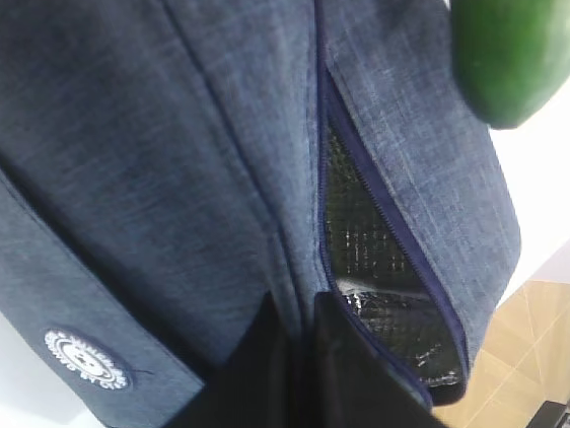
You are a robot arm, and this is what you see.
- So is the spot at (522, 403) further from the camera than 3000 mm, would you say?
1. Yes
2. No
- 2
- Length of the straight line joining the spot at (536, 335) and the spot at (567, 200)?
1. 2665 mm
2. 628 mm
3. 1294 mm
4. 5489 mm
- 3
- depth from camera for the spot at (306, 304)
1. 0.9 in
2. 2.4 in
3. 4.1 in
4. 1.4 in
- 3
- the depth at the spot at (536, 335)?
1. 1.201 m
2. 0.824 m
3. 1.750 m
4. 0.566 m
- 3
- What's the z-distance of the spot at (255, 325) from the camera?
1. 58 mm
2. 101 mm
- 2
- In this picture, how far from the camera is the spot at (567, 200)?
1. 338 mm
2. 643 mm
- 2
